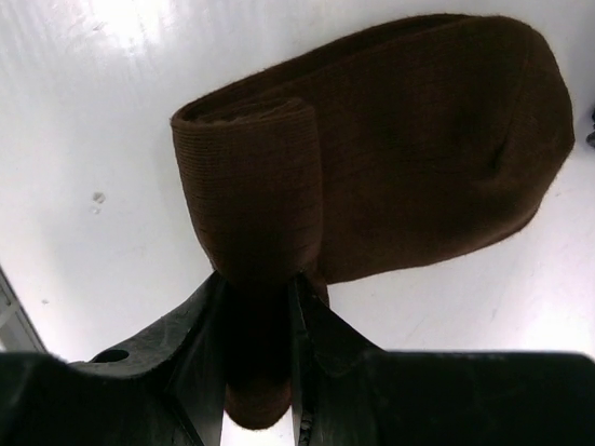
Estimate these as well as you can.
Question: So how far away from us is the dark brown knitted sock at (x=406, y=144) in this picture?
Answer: 5.5in

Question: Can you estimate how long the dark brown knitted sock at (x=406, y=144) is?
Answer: 5.0in

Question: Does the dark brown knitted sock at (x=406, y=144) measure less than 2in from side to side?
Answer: Nope

